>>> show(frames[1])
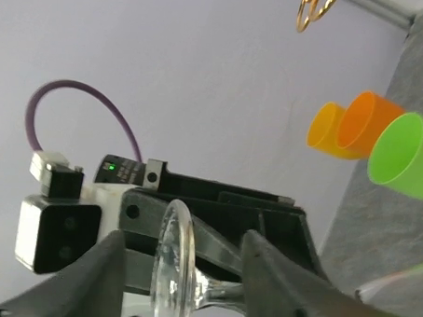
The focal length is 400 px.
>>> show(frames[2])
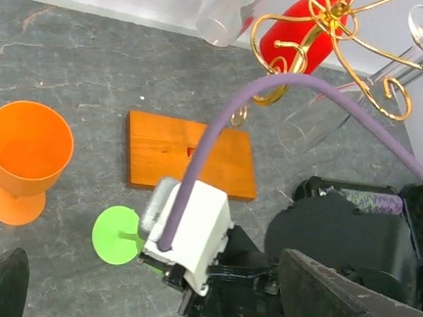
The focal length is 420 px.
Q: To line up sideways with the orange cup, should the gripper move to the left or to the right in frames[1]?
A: Right
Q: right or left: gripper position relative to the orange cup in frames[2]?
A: Right
